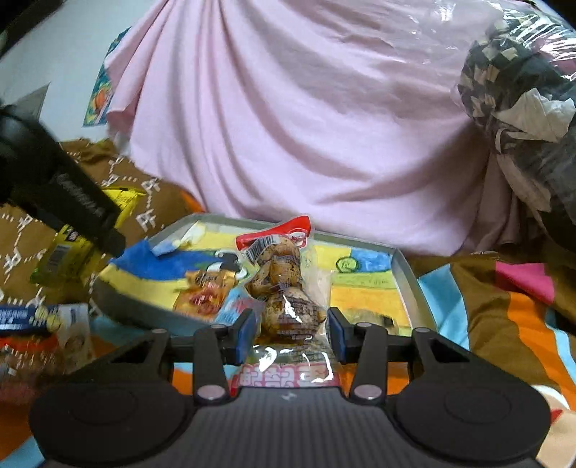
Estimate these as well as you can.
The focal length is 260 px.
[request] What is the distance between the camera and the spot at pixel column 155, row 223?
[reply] 35.7 cm.
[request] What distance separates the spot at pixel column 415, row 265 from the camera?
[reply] 39.5 cm.
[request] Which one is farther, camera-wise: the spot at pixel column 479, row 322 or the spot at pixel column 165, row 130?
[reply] The spot at pixel column 165, row 130.
